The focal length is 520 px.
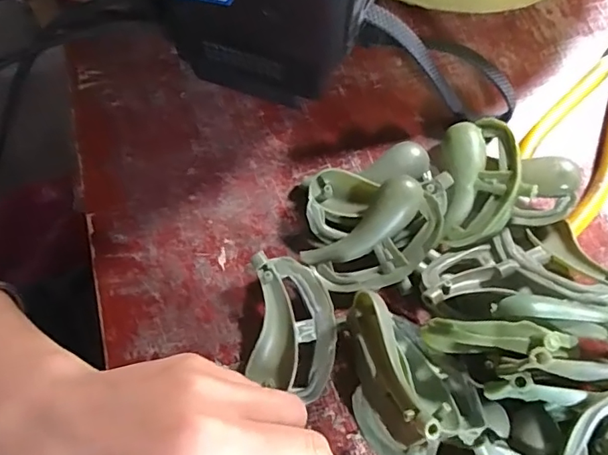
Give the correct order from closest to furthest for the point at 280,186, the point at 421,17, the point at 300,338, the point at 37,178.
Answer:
the point at 300,338
the point at 280,186
the point at 421,17
the point at 37,178

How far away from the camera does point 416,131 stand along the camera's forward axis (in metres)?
0.279

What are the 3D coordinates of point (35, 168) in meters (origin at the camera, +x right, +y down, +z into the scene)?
(-0.495, -0.109, 0.960)

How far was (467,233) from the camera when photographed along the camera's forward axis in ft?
0.808

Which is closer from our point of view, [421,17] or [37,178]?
[421,17]

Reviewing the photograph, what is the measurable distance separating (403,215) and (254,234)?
2.89 inches

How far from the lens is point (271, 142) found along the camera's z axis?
10.80 inches

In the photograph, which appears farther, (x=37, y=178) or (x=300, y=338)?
(x=37, y=178)

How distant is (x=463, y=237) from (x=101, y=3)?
234 mm

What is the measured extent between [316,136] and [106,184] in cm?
11.1

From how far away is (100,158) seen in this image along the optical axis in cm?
26.9

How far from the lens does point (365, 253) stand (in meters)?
0.247

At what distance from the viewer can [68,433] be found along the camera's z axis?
17.7cm

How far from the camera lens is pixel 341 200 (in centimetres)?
25.8

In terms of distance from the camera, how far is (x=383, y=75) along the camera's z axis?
0.951 ft

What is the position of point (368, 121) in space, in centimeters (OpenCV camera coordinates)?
(3.5, -5.7, 28.0)

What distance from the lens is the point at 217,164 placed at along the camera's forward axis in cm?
27.1

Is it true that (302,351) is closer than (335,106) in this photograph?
Yes

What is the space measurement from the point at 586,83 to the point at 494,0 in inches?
2.65

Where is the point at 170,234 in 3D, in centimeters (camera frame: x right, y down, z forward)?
(-6.6, 0.3, 25.8)

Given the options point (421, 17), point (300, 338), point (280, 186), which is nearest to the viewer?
point (300, 338)

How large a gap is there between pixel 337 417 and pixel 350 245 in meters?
0.078

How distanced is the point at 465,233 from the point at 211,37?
15.2cm
